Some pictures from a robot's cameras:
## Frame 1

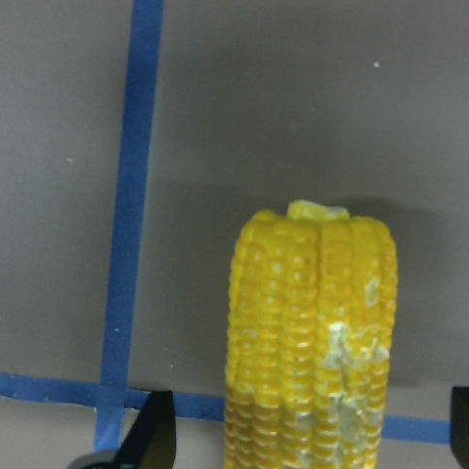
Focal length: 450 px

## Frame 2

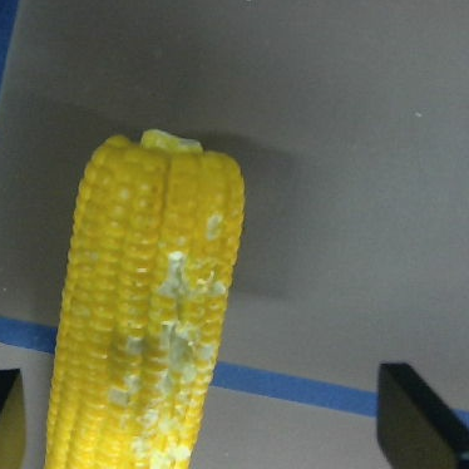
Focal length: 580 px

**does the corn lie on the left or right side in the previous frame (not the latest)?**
Right

